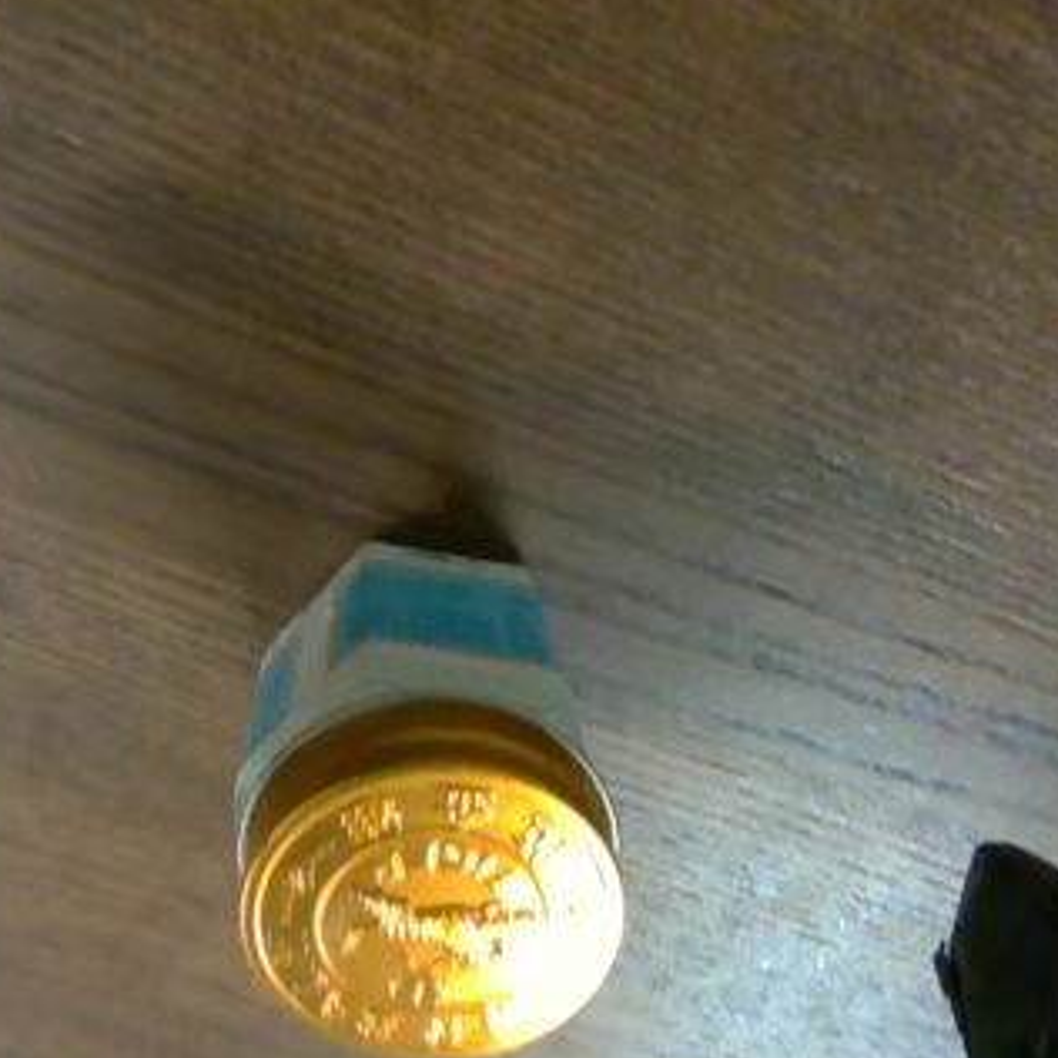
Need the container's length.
5.7 cm
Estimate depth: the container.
10.1 cm
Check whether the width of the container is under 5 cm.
Yes
